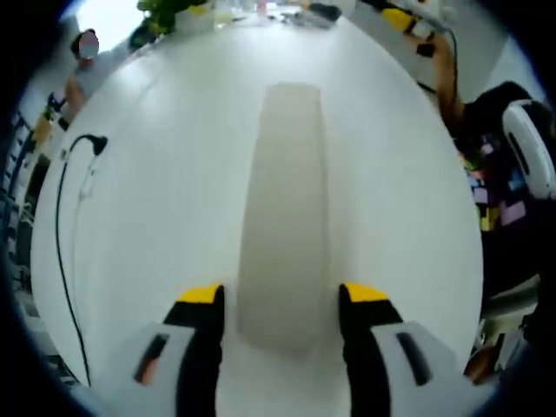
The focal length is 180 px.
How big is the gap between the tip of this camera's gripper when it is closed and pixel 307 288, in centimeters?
2.3

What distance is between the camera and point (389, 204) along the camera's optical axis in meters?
0.145

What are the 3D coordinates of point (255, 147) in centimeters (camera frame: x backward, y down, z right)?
(-16.5, -5.5, -2.5)

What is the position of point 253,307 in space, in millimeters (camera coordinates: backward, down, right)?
(-121, 77, -22)

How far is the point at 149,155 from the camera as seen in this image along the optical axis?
168mm

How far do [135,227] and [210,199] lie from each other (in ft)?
0.299

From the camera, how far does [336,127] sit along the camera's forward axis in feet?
0.581

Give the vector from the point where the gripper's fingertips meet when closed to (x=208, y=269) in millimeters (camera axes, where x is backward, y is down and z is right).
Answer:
(-2, -1, -55)

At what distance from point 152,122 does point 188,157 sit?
11.6cm

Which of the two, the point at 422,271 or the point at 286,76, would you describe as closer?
the point at 422,271

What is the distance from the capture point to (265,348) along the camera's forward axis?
106 millimetres

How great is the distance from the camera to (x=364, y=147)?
6.60 inches

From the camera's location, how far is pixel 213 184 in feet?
0.501

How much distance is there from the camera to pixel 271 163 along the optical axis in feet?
0.515

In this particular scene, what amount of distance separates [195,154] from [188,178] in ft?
0.093

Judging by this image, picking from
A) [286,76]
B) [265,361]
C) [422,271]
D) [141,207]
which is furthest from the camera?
[286,76]

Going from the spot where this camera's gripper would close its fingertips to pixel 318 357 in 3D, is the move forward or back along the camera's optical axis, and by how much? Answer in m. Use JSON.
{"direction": "back", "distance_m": 0.023}

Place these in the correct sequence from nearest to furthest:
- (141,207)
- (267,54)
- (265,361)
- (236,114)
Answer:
(265,361) → (141,207) → (236,114) → (267,54)

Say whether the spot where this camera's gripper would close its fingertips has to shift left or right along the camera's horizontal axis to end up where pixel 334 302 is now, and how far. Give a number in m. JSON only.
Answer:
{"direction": "right", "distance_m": 0.042}

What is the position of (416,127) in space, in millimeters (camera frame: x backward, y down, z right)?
(-186, -111, 189)

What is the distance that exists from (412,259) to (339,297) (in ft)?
0.250

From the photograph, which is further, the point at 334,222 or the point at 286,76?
the point at 286,76

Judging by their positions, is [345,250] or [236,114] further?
[236,114]

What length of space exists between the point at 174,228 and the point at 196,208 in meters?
0.028

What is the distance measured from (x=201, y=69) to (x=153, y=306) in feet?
1.213

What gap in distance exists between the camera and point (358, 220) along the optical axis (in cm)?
14.1

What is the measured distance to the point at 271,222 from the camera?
0.140 metres
